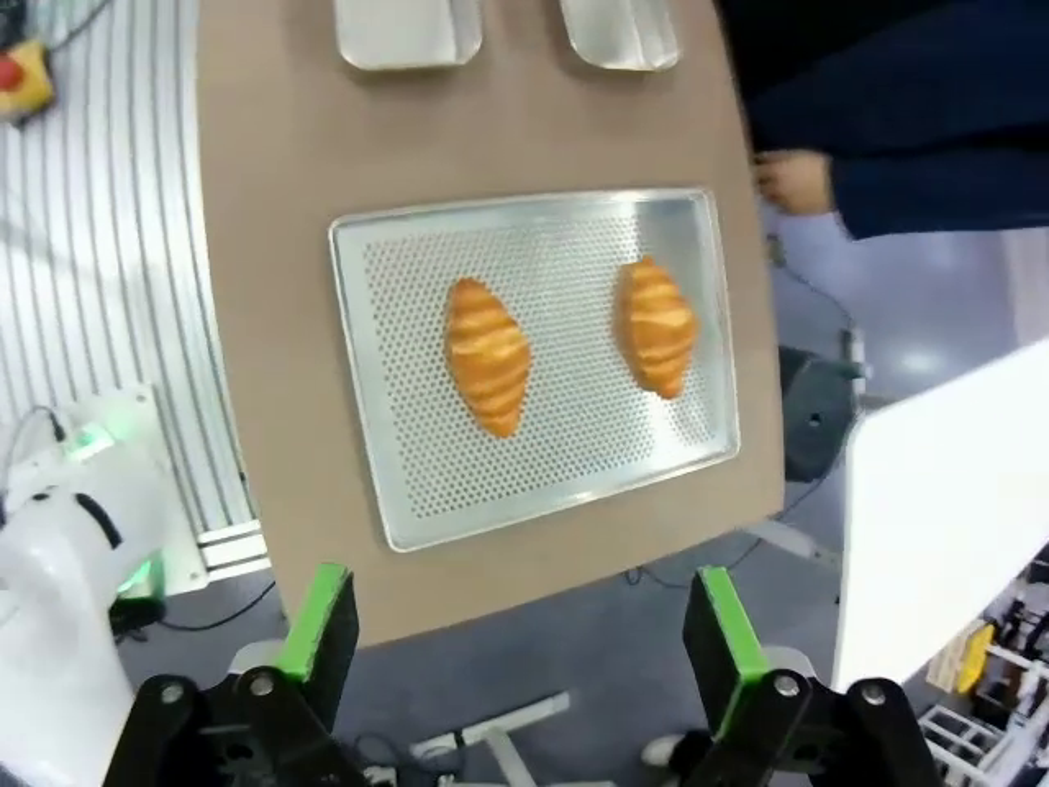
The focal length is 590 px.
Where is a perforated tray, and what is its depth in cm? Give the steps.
Position in the image: (595, 438)
Edge pixels: (517, 198), (566, 508)
Apparent span = √((566 − 517)² + (508 − 198)²) = 314 px
Physical span ≈ 30.8 cm
Depth = focal length × physical span ÷ apparent span = 590 × 30.8 ÷ 314 = 57.9 cm
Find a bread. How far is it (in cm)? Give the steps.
Position in the image: (485, 345)
Edge pixels: (488, 291), (488, 432)
Apparent span = 432 − 291 = 141 px
Physical span ≈ 12.7 cm
Depth = focal length × physical span ÷ apparent span = 590 × 12.7 ÷ 141 = 53.1 cm
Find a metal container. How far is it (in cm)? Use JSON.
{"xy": [384, 33], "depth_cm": 48.0}
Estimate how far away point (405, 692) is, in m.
1.543
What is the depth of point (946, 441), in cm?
85.9
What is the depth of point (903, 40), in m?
0.463
